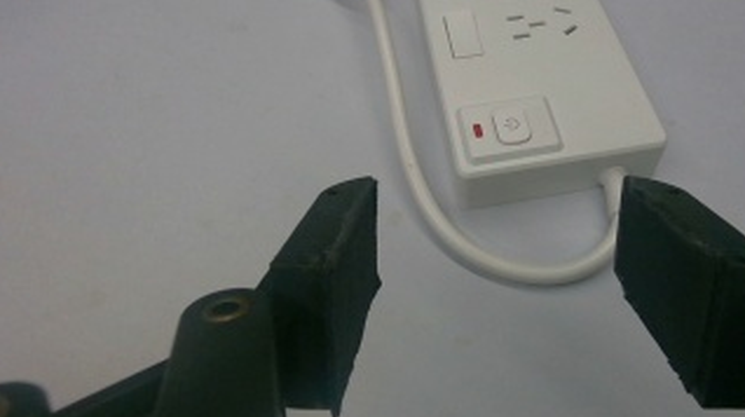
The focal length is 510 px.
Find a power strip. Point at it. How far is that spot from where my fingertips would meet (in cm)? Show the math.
Where the fingertips would meet: at (491, 223), depth ≈ 11.2 cm
Power strip: at (549, 115), depth ≈ 20.7 cm
Ahead = object depth - fingertip depth = 20.7 - 11.2 = 9.5 cm
Right of the fingertips ≈ 3.1 cm
Down from the fingertips ≈ -3.7 cm
Straight-line distance = sqrt(ahead^2 + right^2 + down^2) = sqrt(9.5^2 + 3.1^2 + (-3.7)^2) = 10.7 cm
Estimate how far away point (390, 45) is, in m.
0.23
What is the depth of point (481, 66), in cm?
22.4
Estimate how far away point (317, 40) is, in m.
0.28
